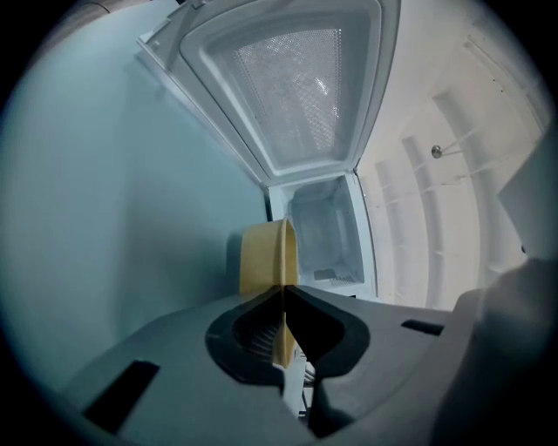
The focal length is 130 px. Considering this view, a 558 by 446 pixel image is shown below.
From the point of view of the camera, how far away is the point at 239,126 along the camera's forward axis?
0.160m

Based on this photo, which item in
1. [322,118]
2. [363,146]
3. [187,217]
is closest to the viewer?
[187,217]

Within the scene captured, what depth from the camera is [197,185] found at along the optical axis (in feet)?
0.450

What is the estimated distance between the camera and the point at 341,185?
0.349 m

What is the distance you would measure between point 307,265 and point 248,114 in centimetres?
55.1

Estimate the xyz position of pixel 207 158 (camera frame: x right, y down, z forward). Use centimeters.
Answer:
(-9.8, -8.7, 15.6)

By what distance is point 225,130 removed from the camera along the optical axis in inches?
6.30

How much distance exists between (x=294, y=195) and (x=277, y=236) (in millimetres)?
378

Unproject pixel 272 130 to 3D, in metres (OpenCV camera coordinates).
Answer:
(-0.012, -0.147, 0.186)

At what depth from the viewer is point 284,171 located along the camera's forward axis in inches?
11.51

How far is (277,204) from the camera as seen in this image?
34.5cm

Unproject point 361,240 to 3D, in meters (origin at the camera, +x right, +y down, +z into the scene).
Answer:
(0.195, 0.046, 0.286)

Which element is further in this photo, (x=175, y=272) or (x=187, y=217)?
(x=187, y=217)

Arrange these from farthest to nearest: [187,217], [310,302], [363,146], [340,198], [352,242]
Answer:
[340,198]
[352,242]
[363,146]
[187,217]
[310,302]

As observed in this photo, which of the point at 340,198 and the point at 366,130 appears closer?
the point at 366,130

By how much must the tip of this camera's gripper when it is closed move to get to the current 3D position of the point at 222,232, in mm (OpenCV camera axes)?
(-89, -39, 68)

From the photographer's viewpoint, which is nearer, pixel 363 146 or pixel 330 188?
pixel 363 146

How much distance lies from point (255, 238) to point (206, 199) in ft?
0.278

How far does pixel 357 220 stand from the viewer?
0.291 meters

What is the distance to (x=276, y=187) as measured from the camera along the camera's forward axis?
1.137 feet

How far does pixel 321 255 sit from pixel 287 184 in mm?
357

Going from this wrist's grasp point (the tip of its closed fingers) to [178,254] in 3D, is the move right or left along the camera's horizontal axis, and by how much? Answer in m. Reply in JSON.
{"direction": "left", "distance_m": 0.106}

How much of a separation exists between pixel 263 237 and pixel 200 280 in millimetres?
89

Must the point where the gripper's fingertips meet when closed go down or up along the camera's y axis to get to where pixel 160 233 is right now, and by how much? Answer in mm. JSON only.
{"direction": "up", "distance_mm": 43}

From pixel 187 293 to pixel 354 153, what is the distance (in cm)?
35.5

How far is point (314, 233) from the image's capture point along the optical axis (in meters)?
0.559

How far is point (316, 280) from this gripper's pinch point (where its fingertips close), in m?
0.312
